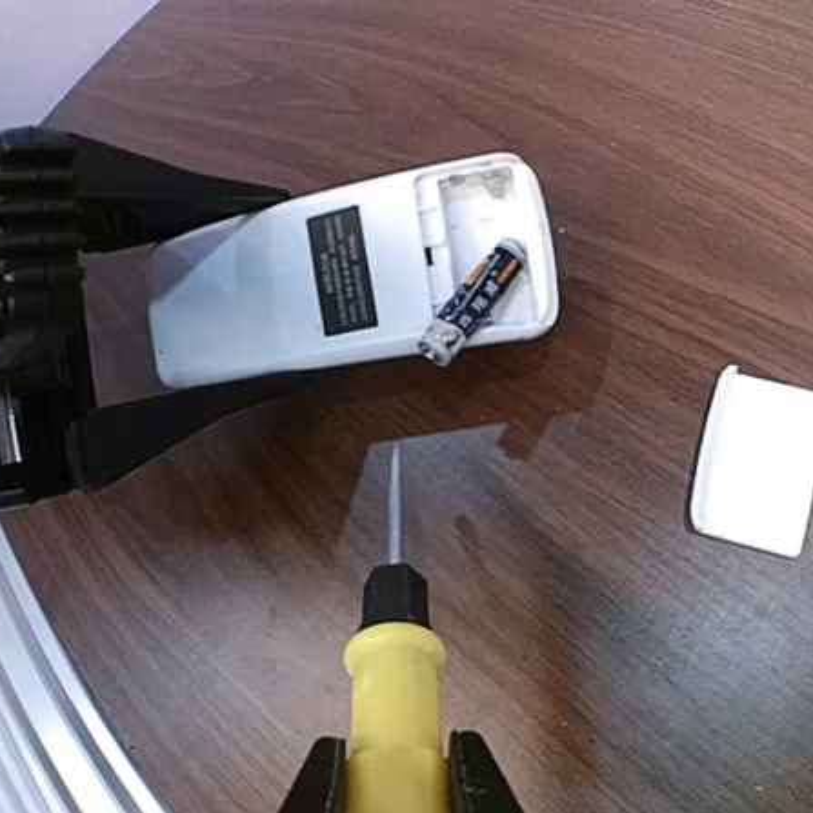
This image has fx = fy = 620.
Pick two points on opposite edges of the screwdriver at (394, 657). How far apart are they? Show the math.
True size ≈ 1.8 cm
Endpoints: (346, 657), (444, 657)
Size in pixels = 444 − 346 = 98 px
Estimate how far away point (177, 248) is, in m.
0.19
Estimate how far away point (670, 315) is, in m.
0.18
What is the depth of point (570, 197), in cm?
20.6
